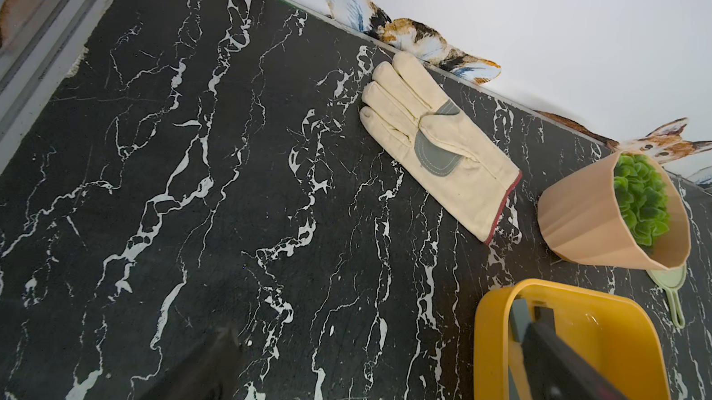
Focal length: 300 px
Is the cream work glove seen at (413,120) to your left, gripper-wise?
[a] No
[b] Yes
a
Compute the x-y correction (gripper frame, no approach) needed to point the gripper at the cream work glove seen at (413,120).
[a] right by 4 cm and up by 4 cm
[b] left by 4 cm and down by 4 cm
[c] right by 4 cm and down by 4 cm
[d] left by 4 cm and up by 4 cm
c
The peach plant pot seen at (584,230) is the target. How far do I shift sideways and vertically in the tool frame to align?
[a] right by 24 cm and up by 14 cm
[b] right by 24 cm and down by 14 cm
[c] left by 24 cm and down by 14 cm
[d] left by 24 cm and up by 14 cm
b
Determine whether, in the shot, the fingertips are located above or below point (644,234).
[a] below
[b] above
a
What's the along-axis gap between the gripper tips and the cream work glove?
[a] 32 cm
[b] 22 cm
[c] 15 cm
a
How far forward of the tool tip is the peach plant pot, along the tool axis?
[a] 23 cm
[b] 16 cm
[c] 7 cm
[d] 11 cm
a
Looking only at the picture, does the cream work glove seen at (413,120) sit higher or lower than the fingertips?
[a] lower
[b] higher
b
